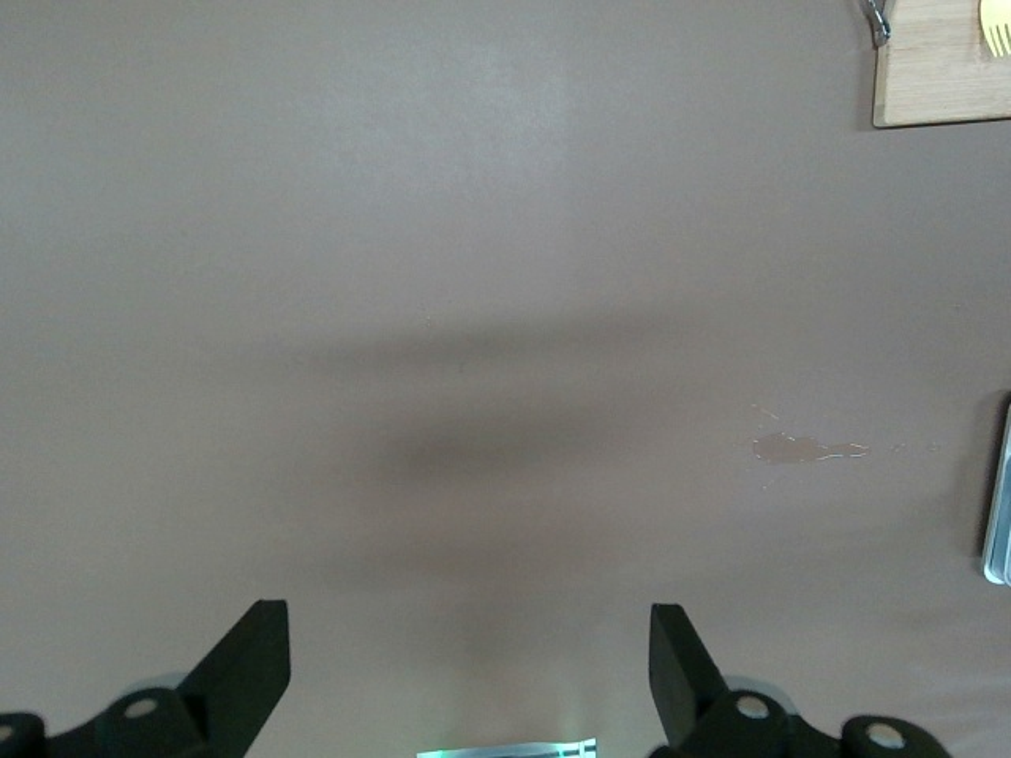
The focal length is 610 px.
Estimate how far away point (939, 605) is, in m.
0.639
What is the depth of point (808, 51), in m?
0.479
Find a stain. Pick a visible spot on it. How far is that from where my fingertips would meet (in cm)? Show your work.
Where the fingertips would meet: at (472, 617), depth ≈ 16.4 cm
Stain: at (777, 449), depth ≈ 57.8 cm
Forward = object depth − fingertip depth = 57.8 − 16.4 = 41.4 cm
Right of the fingertips ≈ 26.4 cm
Down from the fingertips ≈ -0.2 cm
Total distance = √(forward² + right² + down²) = √(41.4² + 26.4² + (-0.2)²) = 49.1 cm
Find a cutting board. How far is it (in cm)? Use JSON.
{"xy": [939, 71], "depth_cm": 48.5}
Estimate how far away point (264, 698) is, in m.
0.138
